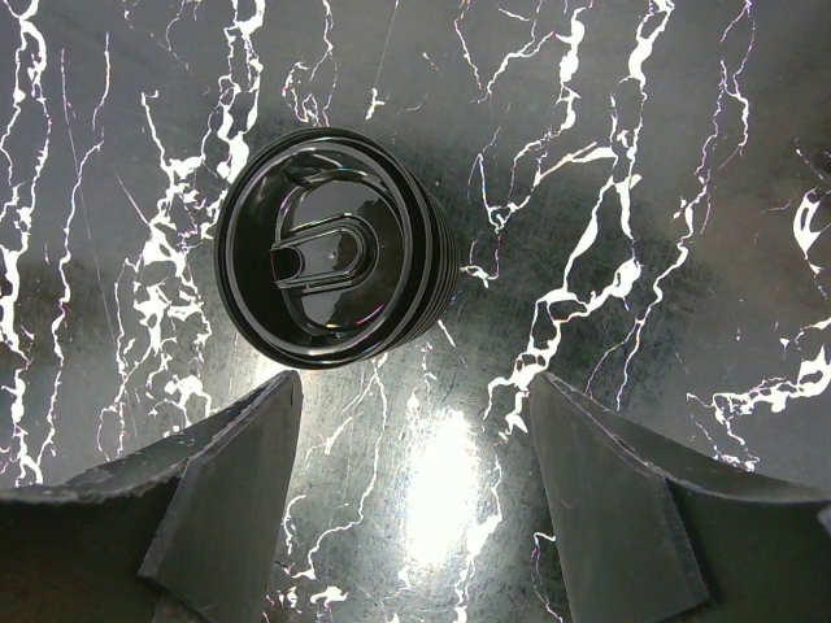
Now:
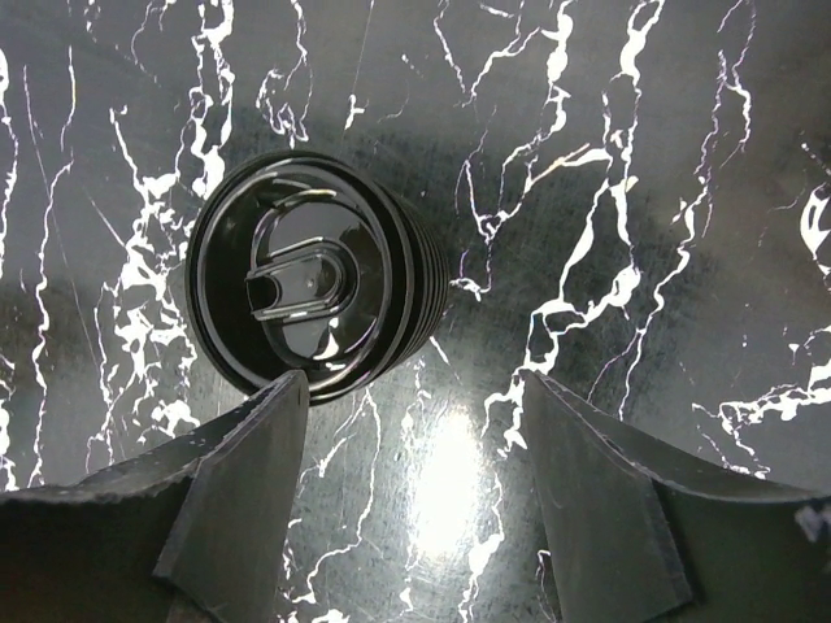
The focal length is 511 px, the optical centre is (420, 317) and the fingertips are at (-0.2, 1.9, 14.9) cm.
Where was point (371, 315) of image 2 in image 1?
[389, 286]
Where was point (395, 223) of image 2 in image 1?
[417, 201]
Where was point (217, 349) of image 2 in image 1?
[241, 314]
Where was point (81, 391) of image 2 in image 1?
[97, 363]
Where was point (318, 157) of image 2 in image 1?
[349, 137]
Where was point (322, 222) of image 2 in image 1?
[346, 199]
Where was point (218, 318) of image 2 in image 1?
[243, 285]
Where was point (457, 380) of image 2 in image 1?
[462, 364]
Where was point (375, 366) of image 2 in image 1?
[386, 337]
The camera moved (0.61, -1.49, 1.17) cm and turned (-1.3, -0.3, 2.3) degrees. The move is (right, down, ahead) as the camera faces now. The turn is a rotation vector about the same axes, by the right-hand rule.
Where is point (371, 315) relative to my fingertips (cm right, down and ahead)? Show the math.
Match in image 1: (389, 286)
Lens distortion: small
With the camera's turn undone = (389, 286) rotated by (1.3, 0.3, -2.3) degrees = (390, 276)
Disparity in y = 276 − 315 = -39 px
Pixels from centre = 276 − 317 = -41 px
Depth = (focal length × move down − pixels from centre × move ahead) ÷ disparity = (511 × (-1.49) − (-41) × 1.17) ÷ (-39) = (-761.39 − (-47.97)) ÷ (-39) = -713.42 ÷ (-39) = 18.3 cm
Right of the camera = (x − centre x) × depth ÷ focal length = (371 − 420) × 18.3 ÷ 511 = -1.8 cm
Down from the camera = (y − centre y) × depth ÷ focal length = (315 − 317) × 18.3 ÷ 511 = -0.1 cm
Offset = (right, down, depth) − fingertips = (-1.8, -0.1, 18.3) − (-0.2, 1.9, 14.9) = (-1.6, -2.0, 3.4) cm
Between the fingers? no
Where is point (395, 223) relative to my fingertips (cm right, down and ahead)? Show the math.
Match in image 1: (417, 201)
Lens distortion: small
With the camera's turn undone = (417, 201) rotated by (1.3, 0.3, -2.3) degrees = (415, 189)
Disparity in y = 189 − 223 = -34 px
Pixels from centre = 189 − 317 = -128 px
Depth = (focal length × move down − pixels from centre × move ahead) ÷ disparity = (511 × (-1.49) − (-128) × 1.17) ÷ (-34) = (-761.39 − (-149.76)) ÷ (-34) = -611.63 ÷ (-34) = 18.0 cm
Right of the camera = (x − centre x) × depth ÷ focal length = (395 − 420) × 18.0 ÷ 511 = -0.9 cm
Down from the camera = (y − centre y) × depth ÷ focal length = (223 − 317) × 18.0 ÷ 511 = -3.3 cm
Offset = (right, down, depth) − fingertips = (-0.9, -3.3, 18.0) − (-0.2, 1.9, 14.9) = (-0.7, -5.2, 3.1) cm
Between the fingers? no
